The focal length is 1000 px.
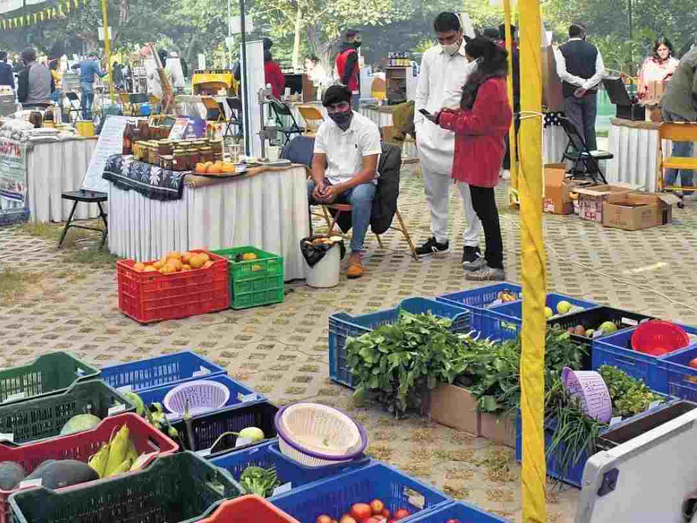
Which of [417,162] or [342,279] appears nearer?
[342,279]

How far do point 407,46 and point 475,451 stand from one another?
1853 inches

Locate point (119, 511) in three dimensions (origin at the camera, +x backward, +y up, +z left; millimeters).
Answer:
(-3042, -755, 691)

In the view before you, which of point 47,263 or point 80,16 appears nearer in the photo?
point 47,263

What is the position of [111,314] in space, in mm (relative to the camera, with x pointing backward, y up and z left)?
(-6473, -338, 1525)

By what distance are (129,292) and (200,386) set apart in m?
2.22

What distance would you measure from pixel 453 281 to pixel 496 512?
359 cm

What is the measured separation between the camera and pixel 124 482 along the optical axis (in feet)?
9.93

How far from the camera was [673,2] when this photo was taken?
35359mm

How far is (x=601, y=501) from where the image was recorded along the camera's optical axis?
202cm

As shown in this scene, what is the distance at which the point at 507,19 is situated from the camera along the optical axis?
25.4 feet

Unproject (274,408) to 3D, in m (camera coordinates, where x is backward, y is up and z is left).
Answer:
(-4.05, -0.59, 0.30)

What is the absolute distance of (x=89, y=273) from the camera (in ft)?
25.0

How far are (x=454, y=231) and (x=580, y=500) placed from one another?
7.25 meters

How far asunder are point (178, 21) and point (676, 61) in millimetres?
42068

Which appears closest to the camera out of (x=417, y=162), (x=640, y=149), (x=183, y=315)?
(x=183, y=315)

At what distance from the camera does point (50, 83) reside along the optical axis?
15.1 m

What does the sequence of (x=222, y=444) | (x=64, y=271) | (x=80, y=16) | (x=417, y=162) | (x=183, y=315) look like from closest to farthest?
(x=222, y=444) → (x=183, y=315) → (x=64, y=271) → (x=417, y=162) → (x=80, y=16)

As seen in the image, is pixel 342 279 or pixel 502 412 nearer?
pixel 502 412

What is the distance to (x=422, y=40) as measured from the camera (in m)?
48.6

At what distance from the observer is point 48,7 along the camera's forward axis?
20801 millimetres

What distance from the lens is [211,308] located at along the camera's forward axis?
21.2ft

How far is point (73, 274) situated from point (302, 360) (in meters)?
2.80
